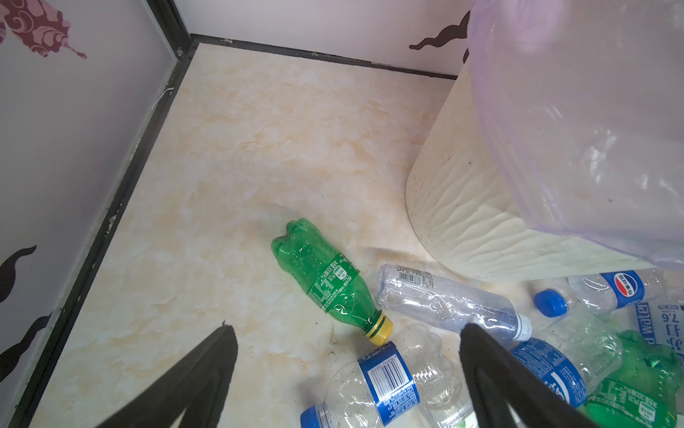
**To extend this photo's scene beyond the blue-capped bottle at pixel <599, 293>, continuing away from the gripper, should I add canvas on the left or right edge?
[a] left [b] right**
[b] right

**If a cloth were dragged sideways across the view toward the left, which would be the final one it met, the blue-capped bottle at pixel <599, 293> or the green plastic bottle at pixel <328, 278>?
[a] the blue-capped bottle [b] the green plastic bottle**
[b] the green plastic bottle

